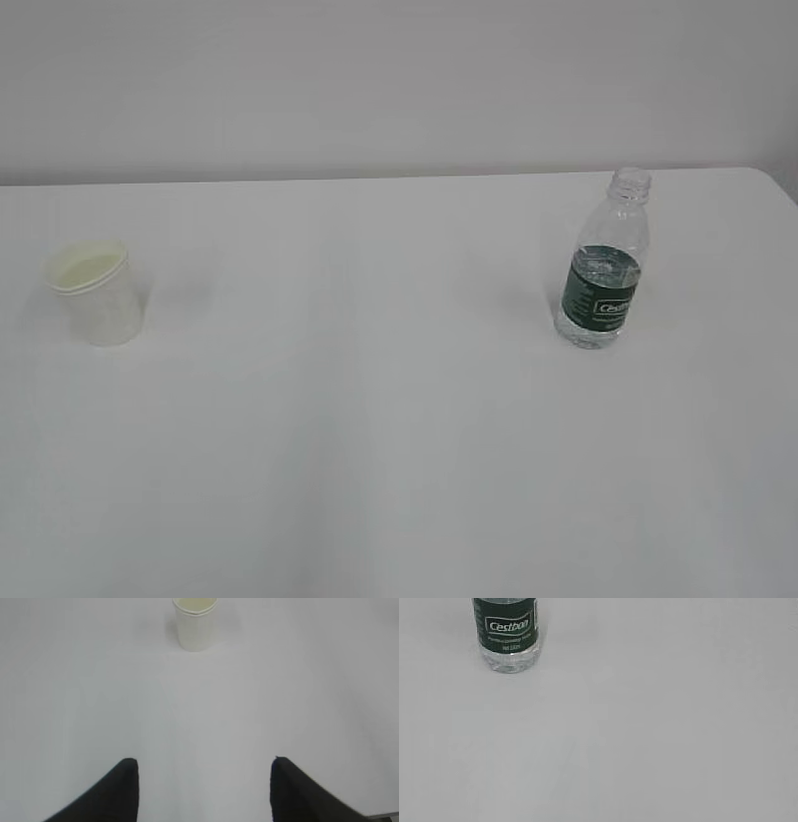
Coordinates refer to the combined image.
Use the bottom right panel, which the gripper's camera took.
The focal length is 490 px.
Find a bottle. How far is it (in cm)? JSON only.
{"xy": [503, 616], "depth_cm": 44.8}
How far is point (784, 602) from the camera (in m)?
0.582
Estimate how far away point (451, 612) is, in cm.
57.0
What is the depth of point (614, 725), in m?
0.463
